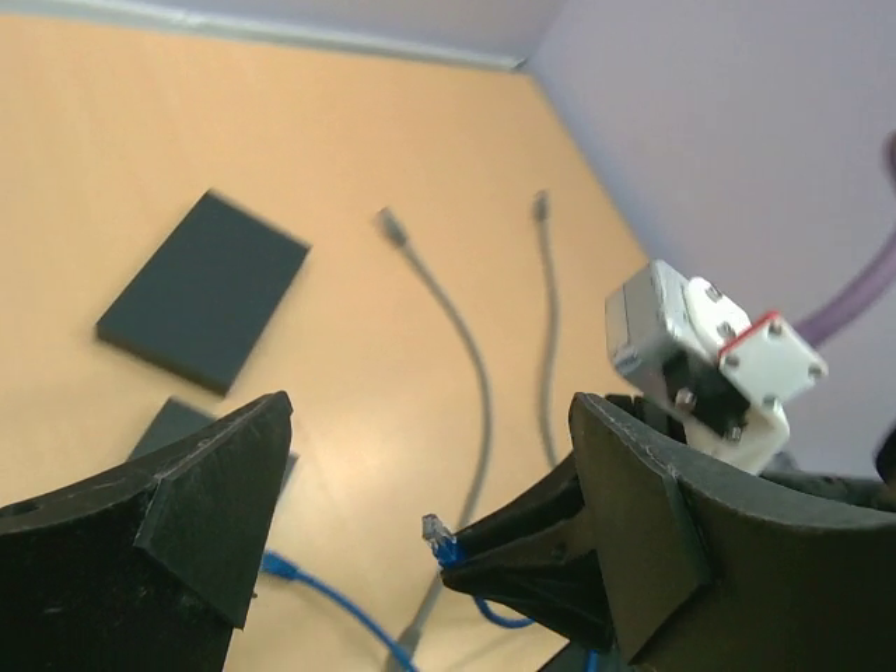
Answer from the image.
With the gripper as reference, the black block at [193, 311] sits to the left.
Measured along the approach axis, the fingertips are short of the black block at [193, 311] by 0.18 metres.
